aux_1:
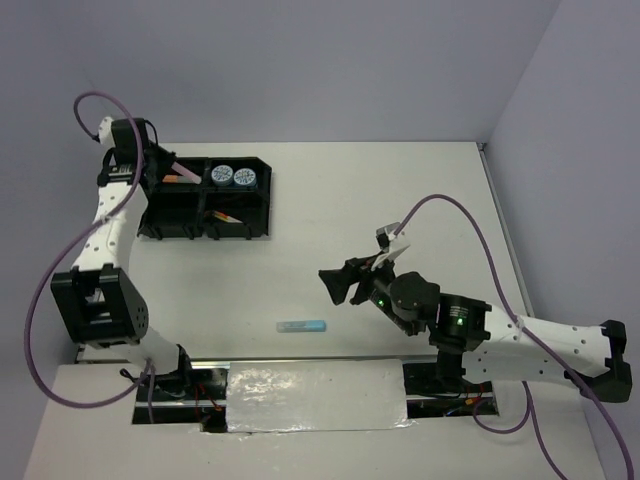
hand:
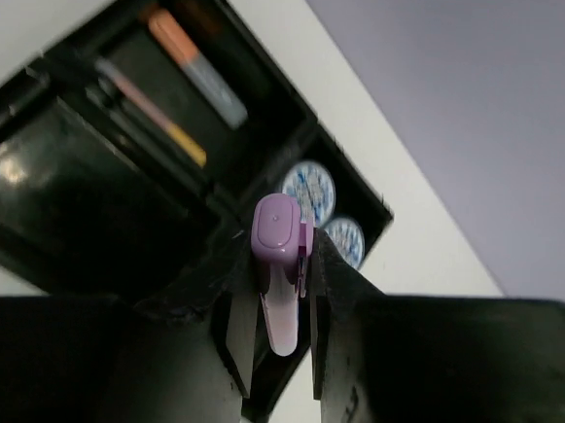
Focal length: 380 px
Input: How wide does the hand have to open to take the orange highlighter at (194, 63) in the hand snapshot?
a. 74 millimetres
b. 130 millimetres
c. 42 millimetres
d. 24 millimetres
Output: d
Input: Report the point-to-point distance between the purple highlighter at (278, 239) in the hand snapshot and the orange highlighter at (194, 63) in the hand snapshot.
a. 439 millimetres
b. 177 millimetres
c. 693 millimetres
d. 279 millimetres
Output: d
